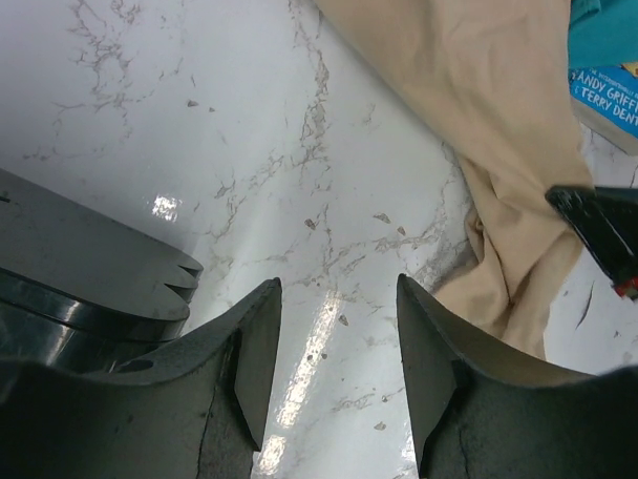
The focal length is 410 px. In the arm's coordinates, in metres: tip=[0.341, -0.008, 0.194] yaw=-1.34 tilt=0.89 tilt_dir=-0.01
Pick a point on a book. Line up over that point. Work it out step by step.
Book: pixel (621, 102)
Where the gripper would land: (274, 254)
Gap right in the image ≈ 0.316 m
Gap up in the image ≈ 0.135 m
Image right, in the arm's axes = (cos(yaw), sin(yaw)) = (cos(-1.34), sin(-1.34)) = (0.229, -0.973)
Image up, in the arm's axes = (-sin(yaw), cos(yaw)) = (0.973, 0.229)
Move = gap right * image right + gap up * image up = 0.316 * (0.229, -0.973) + 0.135 * (0.973, 0.229) = (0.204, -0.277) m
New position = tip + move = (0.341, -0.008) + (0.204, -0.277) = (0.545, -0.285) m
Distance to move = sqrt(0.204^2 + (-0.277)^2) = 0.344 m
Lined up to begin with (within 0.02 m)? 0.344 >= 0.02, so no
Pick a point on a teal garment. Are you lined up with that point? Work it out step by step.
Teal garment: pixel (621, 19)
Where the gripper would land: (274, 254)
Gap right in the image ≈ 0.278 m
Gap up in the image ≈ 0.191 m
Image right, in the arm's axes = (cos(yaw), sin(yaw)) = (cos(-1.34), sin(-1.34)) = (0.229, -0.973)
Image up, in the arm's axes = (-sin(yaw), cos(yaw)) = (0.973, 0.229)
Move = gap right * image right + gap up * image up = 0.278 * (0.229, -0.973) + 0.191 * (0.973, 0.229) = (0.250, -0.227) m
New position = tip + move = (0.341, -0.008) + (0.250, -0.227) = (0.591, -0.235) m
Distance to move = sqrt(0.250^2 + (-0.227)^2) = 0.338 m
Lined up (within 0.02 m)? 0.338 >= 0.02, so no
